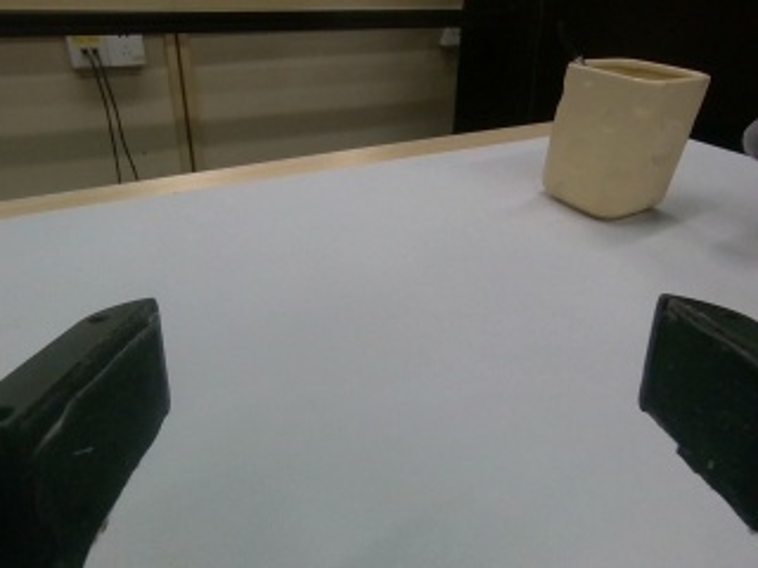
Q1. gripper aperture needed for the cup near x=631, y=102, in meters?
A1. around 0.097 m

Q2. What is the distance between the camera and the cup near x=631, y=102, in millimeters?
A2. around 360 mm

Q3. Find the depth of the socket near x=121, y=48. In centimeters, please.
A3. around 125.7 cm

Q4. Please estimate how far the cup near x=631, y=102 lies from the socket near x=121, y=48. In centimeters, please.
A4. around 126.2 cm

